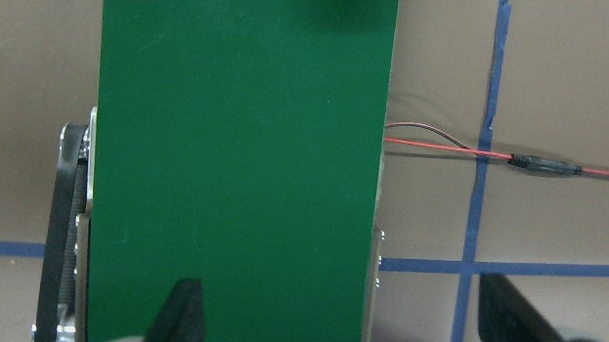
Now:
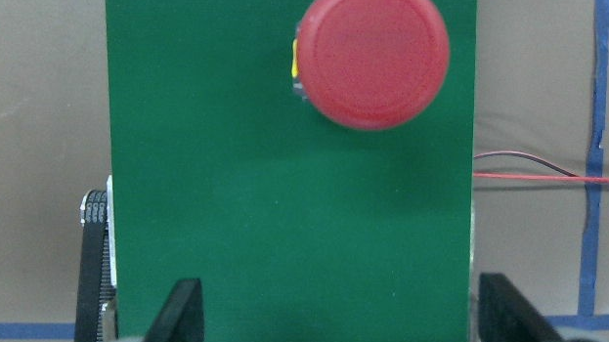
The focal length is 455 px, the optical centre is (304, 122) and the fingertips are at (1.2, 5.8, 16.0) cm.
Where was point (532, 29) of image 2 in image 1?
[446, 28]
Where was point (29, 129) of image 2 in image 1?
[11, 67]
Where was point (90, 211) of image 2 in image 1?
[66, 148]
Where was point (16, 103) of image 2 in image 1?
[0, 42]
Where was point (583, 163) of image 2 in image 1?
[476, 140]
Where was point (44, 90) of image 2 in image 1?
[27, 32]
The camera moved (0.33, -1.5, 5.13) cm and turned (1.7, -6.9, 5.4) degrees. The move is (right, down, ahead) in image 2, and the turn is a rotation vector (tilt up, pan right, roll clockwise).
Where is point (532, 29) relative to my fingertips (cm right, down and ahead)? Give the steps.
Same point in image 1: (446, 28)
Lens distortion: small
Without the rotation = (446, 28) rotated by (-1.7, 6.9, -5.4) degrees = (498, 22)
Shift in x = 498 - 532 = -34 px
Pixels from centre = 498 - 304 = 194 px
Depth = (focal length * move right - pixels from centre * move ahead) / shift = (455 * 0.33 - 194 * 5.13) / (-34) = (150.15 - 995.22) / (-34) = -845.07 / (-34) = 24.9 cm
Right of the camera = (x - centre x) * depth / focal length = (532 - 304) * 24.9 / 455 = 12.5 cm
Down from the camera = (y - centre y) * depth / focal length = (29 - 122) * 24.9 / 455 = -5.1 cm
From the fingertips = (right, down, depth) - fingertips = (12.5, -5.1, 24.9) - (1.2, 5.8, 16.0) = (11.3, -10.9, 8.9) cm
Between the fingers? no
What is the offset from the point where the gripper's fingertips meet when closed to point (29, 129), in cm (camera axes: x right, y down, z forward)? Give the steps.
Same point in image 1: (11, 67)
Lens distortion: small
Without the rotation = (11, 67) rotated by (-1.7, 6.9, -5.4) degrees = (81, 107)
Shift in x = 81 - 29 = 52 px
Pixels from centre = 81 - 304 = -223 px
Depth = (focal length * move right - pixels from centre * move ahead) / shift = (455 * 0.33 - (-223) * 5.13) / 52 = (150.15 - (-1143.99)) / 52 = 1294.14 / 52 = 24.9 cm
Right of the camera = (x - centre x) * depth / focal length = (29 - 304) * 24.9 / 455 = -15.0 cm
Down from the camera = (y - centre y) * depth / focal length = (129 - 122) * 24.9 / 455 = 0.4 cm
From the fingertips = (right, down, depth) - fingertips = (-15.0, 0.4, 24.9) - (1.2, 5.8, 16.0) = (-16.2, -5.4, 8.9) cm
Between the fingers? no
